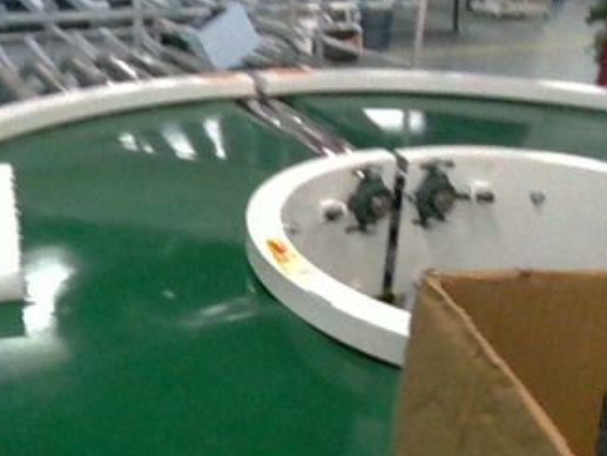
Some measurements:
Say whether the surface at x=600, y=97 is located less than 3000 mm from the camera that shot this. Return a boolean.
true
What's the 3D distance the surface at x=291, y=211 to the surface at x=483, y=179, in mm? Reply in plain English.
They're about 334 mm apart.
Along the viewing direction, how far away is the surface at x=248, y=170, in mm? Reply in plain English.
Roughly 1092 mm from the viewpoint.
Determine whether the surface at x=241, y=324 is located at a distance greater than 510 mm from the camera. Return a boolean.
true
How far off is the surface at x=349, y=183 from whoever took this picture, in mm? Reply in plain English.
It's roughly 1040 mm from the lens.
